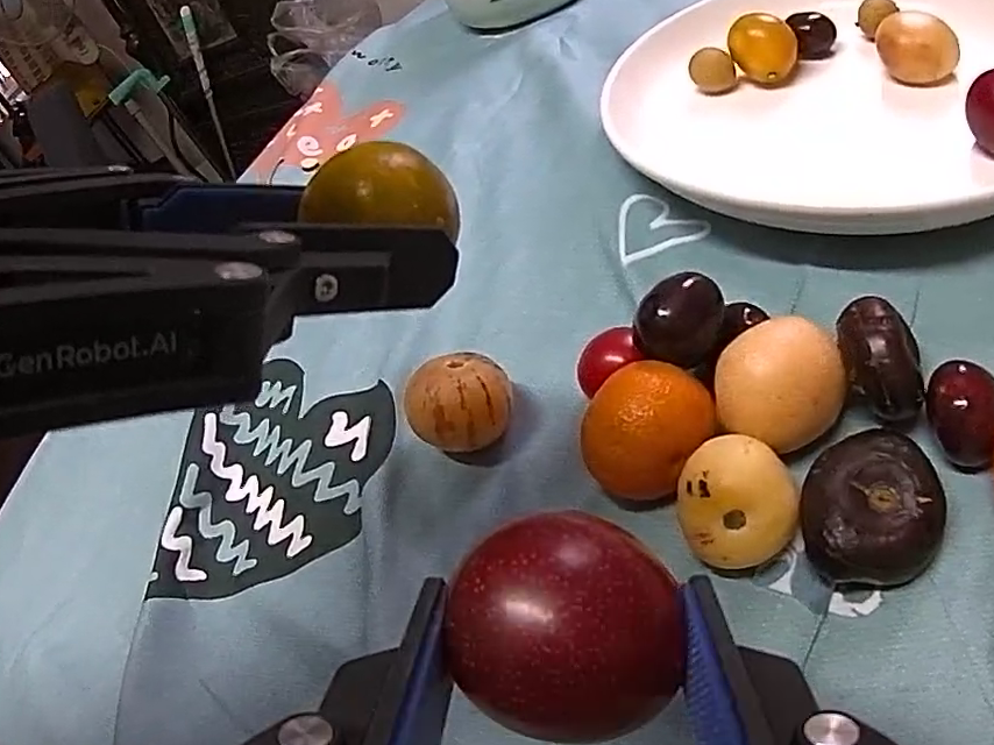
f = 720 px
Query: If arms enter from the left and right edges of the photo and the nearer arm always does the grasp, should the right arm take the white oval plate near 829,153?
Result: yes
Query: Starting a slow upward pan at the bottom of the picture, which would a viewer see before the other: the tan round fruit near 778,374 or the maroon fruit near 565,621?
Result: the maroon fruit
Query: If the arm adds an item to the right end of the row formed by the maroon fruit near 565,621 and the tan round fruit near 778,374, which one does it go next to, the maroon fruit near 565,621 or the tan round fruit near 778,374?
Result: the tan round fruit
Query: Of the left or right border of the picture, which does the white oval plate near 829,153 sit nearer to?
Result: right
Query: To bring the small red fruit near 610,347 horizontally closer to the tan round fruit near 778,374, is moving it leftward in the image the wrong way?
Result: yes
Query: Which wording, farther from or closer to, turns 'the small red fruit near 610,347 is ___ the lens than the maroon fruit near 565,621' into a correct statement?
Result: farther from
